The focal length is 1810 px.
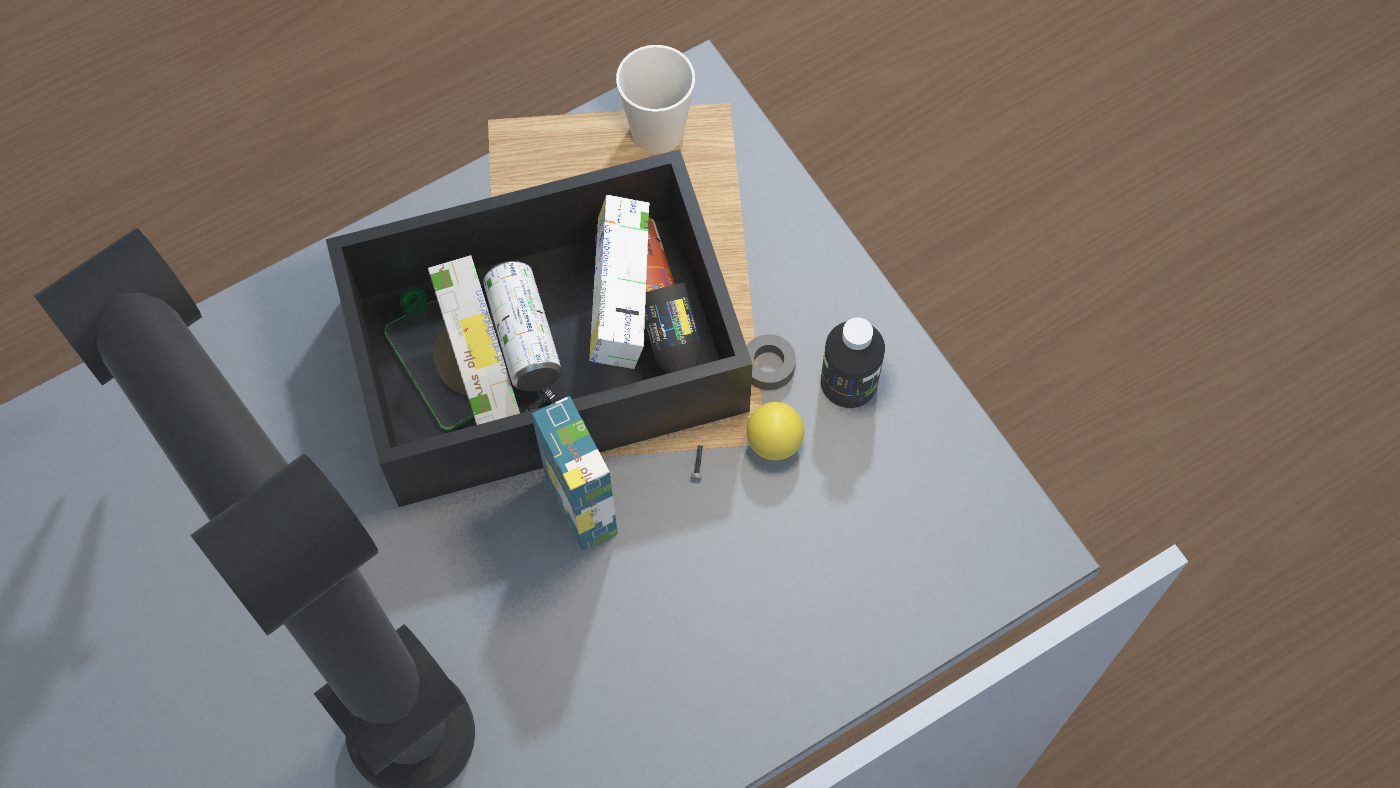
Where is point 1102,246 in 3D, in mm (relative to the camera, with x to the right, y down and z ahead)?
(676, -248, 3032)

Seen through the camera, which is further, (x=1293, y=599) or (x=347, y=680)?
(x=1293, y=599)

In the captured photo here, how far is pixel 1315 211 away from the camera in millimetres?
3058

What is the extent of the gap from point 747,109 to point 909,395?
39.5 centimetres

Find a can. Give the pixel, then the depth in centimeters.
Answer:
[522, 326], 185.8 centimeters

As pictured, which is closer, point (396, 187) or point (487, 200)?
point (487, 200)

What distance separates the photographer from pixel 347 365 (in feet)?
6.35

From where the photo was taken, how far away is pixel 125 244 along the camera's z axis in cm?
150.9

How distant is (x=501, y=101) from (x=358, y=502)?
1424 mm

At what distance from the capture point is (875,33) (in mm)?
3207

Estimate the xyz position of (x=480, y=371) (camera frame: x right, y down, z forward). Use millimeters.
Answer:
(-226, -23, 1856)

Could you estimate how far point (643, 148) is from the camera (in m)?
2.04

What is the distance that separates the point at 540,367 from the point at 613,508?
16.9 cm

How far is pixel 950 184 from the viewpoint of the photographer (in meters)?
3.08

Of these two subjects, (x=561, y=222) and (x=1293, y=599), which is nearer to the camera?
(x=561, y=222)

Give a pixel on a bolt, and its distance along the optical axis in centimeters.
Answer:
(543, 399), 190.1 centimeters

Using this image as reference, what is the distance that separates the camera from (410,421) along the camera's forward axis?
190.4cm

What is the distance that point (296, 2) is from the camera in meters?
3.24

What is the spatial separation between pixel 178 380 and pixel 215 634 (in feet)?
1.57
